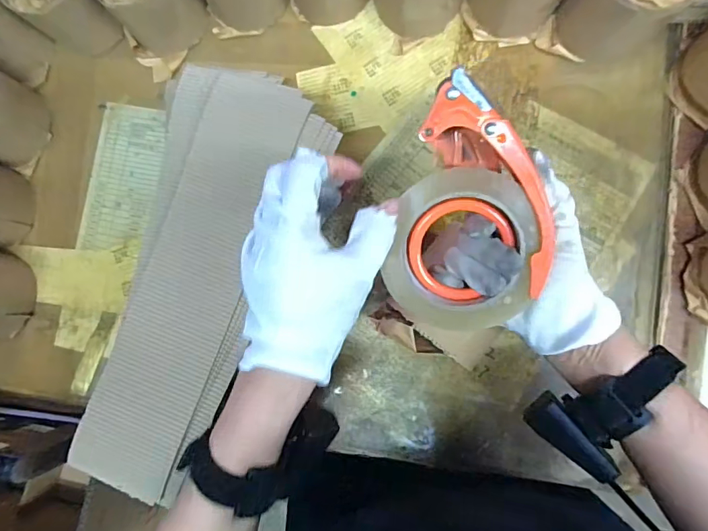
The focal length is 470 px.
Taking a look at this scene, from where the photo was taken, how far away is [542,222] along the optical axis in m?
0.306

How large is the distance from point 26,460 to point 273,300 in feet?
1.062

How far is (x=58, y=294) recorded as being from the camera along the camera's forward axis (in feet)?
1.767

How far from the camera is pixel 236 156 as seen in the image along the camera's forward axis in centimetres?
44.2

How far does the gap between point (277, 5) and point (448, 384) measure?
0.461 meters

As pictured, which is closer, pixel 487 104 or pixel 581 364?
pixel 487 104

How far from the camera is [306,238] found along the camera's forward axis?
26.9 cm

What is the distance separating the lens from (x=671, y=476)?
0.312m

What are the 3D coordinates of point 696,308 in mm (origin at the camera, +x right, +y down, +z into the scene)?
(335, 42, 476)

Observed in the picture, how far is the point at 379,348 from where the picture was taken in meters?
0.505

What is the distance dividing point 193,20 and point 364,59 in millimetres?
197

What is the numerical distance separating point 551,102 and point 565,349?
0.296 m

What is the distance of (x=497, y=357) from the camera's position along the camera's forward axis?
49.0 cm

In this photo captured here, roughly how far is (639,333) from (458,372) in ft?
0.599

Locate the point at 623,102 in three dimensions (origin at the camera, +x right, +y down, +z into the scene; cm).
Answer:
(28.4, -17.3, 51.0)

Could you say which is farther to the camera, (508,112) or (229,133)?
(508,112)

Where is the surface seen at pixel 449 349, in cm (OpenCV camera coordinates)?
(8.1, 7.2, 40.3)

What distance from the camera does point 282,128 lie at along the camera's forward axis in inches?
17.14

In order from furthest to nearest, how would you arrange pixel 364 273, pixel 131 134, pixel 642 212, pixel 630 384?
pixel 131 134 > pixel 642 212 > pixel 630 384 > pixel 364 273

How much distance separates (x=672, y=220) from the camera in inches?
19.37

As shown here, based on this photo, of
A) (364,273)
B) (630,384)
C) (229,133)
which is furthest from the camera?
(229,133)

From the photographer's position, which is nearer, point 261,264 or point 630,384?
point 261,264

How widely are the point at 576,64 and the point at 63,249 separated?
2.010ft
